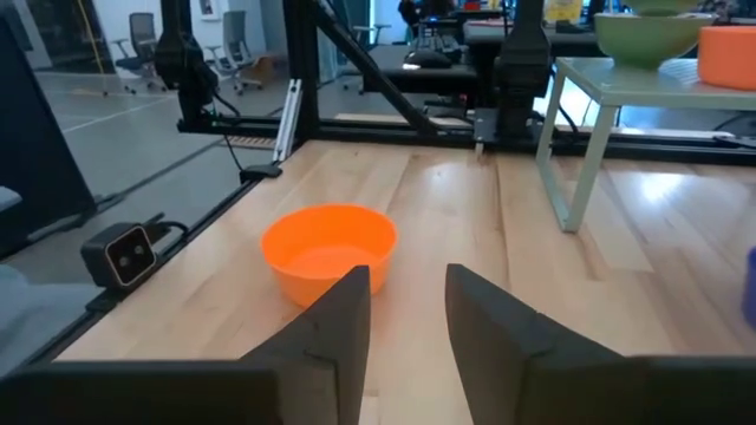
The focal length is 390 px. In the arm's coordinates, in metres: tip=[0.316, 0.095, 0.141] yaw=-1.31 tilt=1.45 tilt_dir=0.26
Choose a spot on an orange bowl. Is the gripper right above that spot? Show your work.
Orange bowl: pixel (728, 41)
Going straight down, the gripper lands: below the image
Offset right in the image ≈ 0.305 m
Offset up in the image ≈ 0.288 m
Image right, in the arm's axes = (cos(yaw), sin(yaw)) = (cos(-1.31), sin(-1.31)) = (0.258, -0.966)
Image up, in the arm's axes = (-sin(yaw), cos(yaw)) = (0.966, 0.258)
Move = offset right × image right + offset up × image up = 0.305 × (0.258, -0.966) + 0.288 × (0.966, 0.258) = (0.357, -0.220) m
New position = tip + move = (0.316, 0.095) + (0.357, -0.220) = (0.673, -0.125) m
Length of the move = √(0.357² + (-0.220)²) = 0.419 m
Lined up (within 0.02 m)? 0.419 ≥ 0.02, so no
